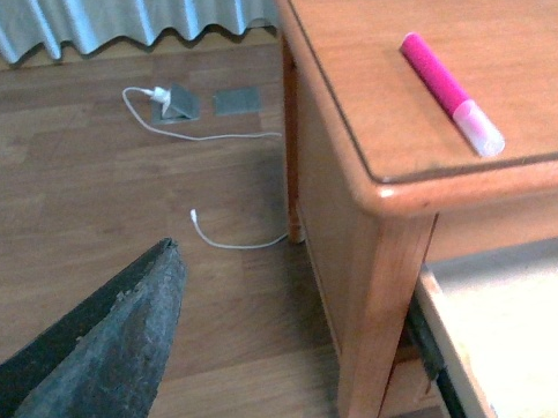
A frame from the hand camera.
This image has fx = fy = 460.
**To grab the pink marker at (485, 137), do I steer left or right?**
Hmm, right.

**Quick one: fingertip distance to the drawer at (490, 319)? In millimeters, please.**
Around 365 millimeters to the drawer at (490, 319).

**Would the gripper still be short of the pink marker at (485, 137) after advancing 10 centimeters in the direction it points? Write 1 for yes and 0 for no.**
1

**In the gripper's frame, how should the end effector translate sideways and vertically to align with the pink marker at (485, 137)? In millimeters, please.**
It's 87 millimeters to the right and 49 millimeters down in the gripper's frame.

